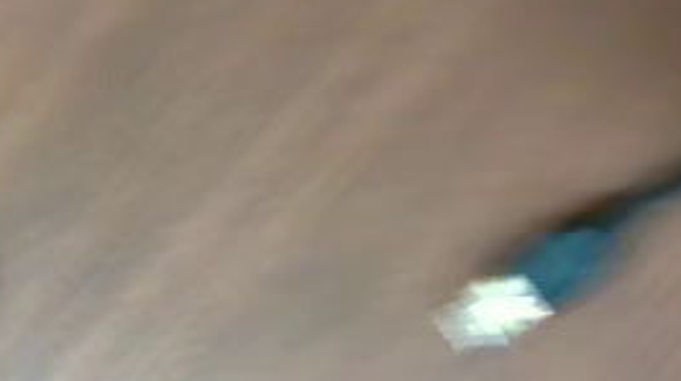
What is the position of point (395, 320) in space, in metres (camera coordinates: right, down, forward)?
(0.012, 0.031, 0.198)

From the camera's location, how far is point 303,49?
217 millimetres

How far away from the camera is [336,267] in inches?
8.07

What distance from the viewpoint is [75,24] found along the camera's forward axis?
0.805 ft

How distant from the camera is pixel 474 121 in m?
0.199

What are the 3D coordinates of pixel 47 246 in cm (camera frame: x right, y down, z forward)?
(-8.7, 1.7, 23.6)

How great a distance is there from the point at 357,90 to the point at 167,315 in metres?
0.077

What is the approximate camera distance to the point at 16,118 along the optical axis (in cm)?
24.8

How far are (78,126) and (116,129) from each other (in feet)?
0.047

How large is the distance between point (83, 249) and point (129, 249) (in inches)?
0.64

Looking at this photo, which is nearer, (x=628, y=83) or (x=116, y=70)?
(x=628, y=83)

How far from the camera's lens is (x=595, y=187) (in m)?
0.188

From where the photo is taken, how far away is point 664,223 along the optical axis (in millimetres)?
182

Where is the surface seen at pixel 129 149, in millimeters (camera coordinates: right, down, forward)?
(-60, -12, 231)

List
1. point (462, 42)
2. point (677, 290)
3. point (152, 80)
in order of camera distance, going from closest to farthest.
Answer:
point (677, 290)
point (462, 42)
point (152, 80)

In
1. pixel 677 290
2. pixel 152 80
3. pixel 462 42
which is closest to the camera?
pixel 677 290

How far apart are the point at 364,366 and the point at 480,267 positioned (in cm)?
3.5

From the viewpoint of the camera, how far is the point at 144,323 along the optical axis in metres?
0.221

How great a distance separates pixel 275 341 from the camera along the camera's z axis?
0.207 m

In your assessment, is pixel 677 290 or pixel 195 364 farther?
pixel 195 364

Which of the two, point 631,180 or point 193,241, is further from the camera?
point 193,241

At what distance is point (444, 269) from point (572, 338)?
3.1cm

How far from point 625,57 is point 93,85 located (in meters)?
0.143
